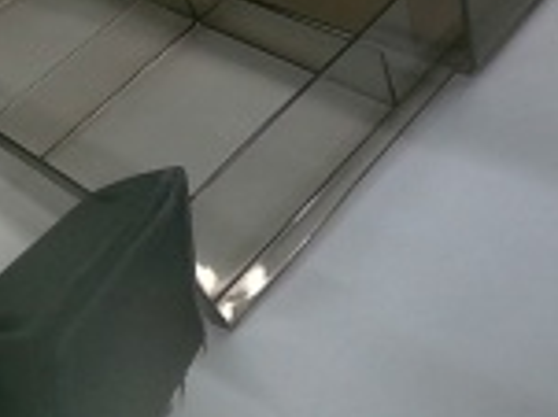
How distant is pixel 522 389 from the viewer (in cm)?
14.1

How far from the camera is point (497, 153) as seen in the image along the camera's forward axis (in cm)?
17.6

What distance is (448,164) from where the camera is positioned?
0.585ft

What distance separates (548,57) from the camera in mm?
190

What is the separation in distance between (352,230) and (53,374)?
0.111 meters

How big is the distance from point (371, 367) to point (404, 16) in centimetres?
8.1

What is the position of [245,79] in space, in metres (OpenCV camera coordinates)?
(-0.008, -0.034, 0.216)

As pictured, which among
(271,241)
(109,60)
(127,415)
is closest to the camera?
(127,415)

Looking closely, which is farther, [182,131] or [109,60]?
[109,60]

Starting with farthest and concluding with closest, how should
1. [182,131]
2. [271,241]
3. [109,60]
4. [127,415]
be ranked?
[109,60]
[182,131]
[271,241]
[127,415]

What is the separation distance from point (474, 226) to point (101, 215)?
0.318 ft

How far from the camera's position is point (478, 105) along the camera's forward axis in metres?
0.186

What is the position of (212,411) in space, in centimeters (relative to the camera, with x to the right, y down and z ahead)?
(-1.2, 3.8, 15.8)

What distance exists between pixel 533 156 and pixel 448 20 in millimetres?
38

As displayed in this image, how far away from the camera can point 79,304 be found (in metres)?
0.073

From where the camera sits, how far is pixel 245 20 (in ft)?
0.729

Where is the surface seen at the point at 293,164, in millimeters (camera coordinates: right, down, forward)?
(4, -10, 176)

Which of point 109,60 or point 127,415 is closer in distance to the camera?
point 127,415

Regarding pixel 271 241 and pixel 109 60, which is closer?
pixel 271 241

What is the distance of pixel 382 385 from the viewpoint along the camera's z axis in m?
0.151

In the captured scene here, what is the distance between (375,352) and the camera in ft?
0.509

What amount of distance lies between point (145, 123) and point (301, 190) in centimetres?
5.4

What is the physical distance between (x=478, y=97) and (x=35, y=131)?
11.7cm
